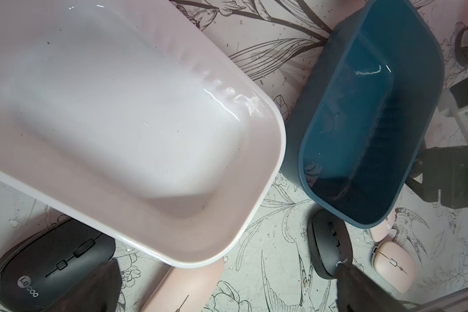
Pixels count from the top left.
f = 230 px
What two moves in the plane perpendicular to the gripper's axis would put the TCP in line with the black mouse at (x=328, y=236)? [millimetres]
137 mm right and 158 mm down

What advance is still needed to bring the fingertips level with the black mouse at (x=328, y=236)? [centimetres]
~17 cm

